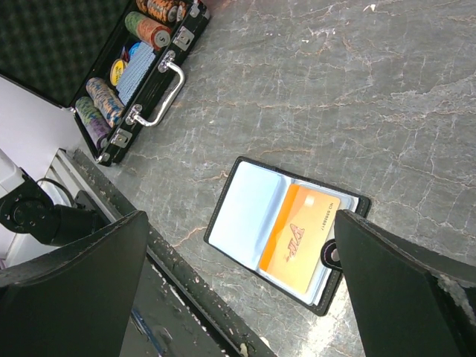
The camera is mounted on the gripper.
1. Left or right of the claw is the orange credit card?
Right
2. Forward distance along the gripper's axis, fingertips to the orange credit card (centimeters)? Roughly is fine.
6 cm
